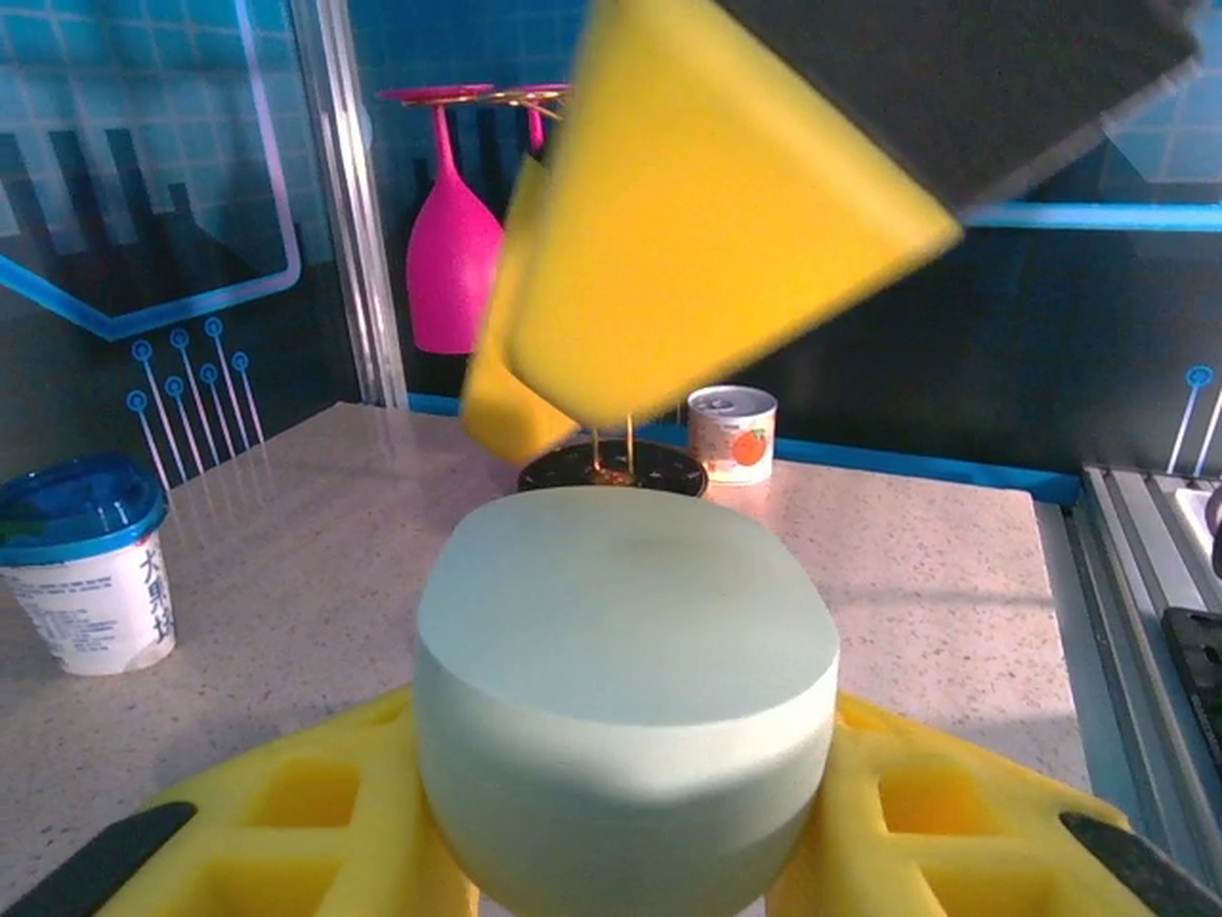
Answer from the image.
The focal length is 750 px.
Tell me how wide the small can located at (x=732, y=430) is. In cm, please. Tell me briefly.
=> The small can located at (x=732, y=430) measures 6.9 centimetres across.
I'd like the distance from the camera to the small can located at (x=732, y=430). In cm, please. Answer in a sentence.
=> The small can located at (x=732, y=430) sits 60.3 centimetres from the camera.
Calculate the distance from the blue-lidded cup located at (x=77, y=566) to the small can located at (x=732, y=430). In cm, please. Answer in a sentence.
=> distance from the blue-lidded cup located at (x=77, y=566) to the small can located at (x=732, y=430) is roughly 44.4 centimetres
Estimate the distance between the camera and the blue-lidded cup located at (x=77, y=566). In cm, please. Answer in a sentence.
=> The depth of the blue-lidded cup located at (x=77, y=566) is 39.1 centimetres.
